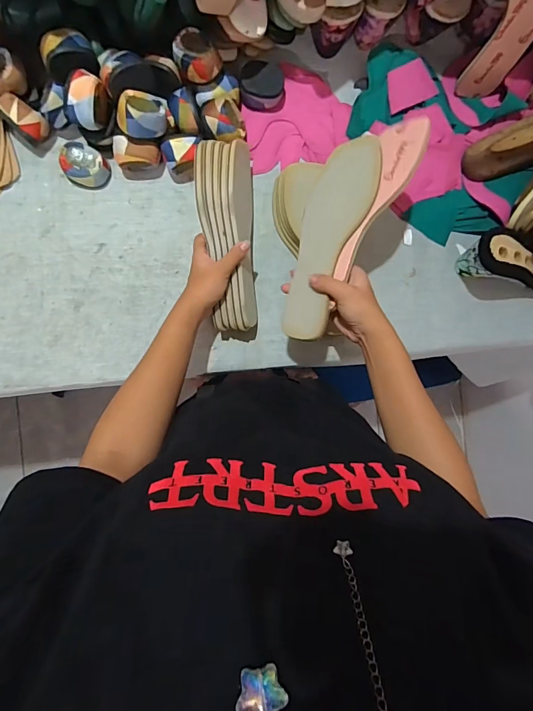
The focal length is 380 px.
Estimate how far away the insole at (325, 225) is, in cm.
46.5
